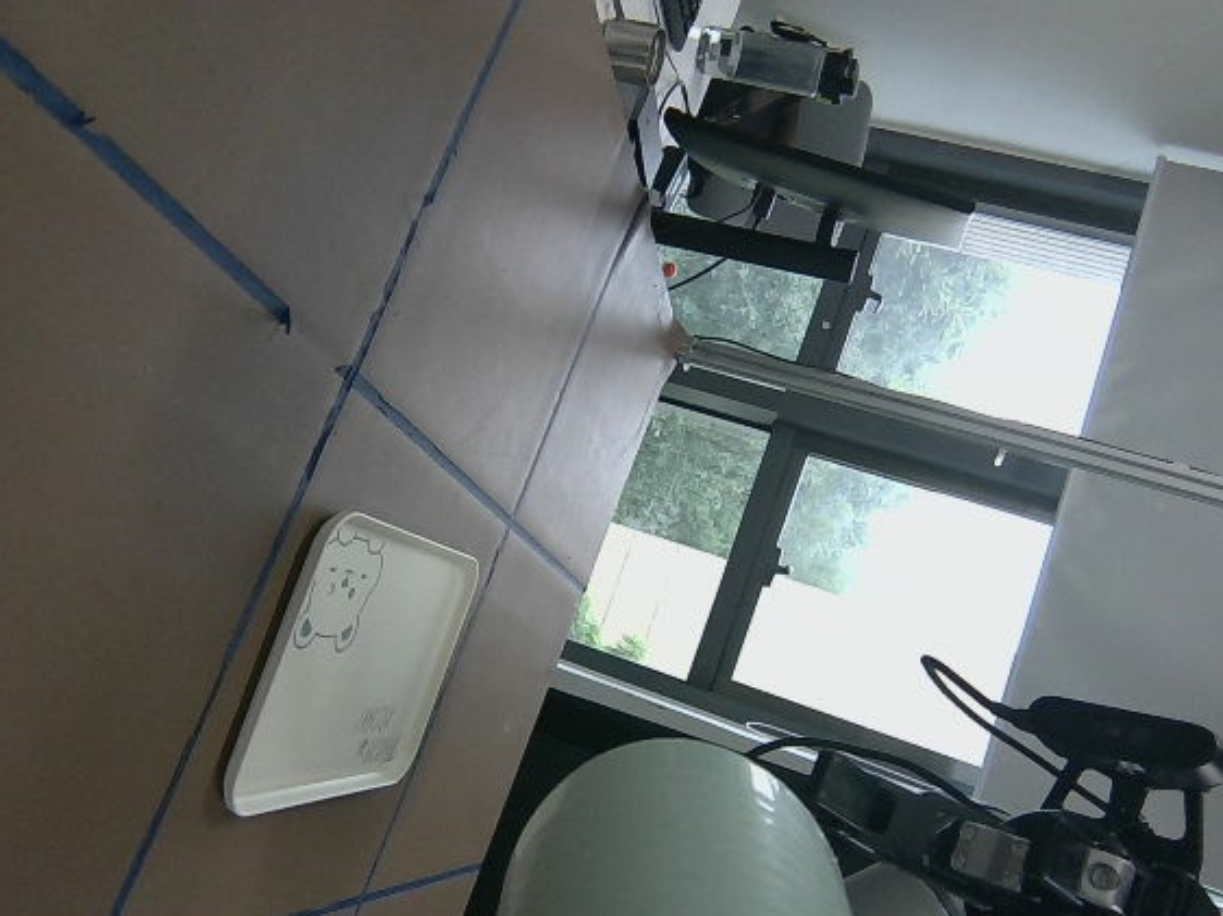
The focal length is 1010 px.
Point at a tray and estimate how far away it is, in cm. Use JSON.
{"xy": [334, 727], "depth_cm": 80.9}
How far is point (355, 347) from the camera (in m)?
0.666
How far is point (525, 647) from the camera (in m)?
1.246
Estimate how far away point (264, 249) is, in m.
0.550
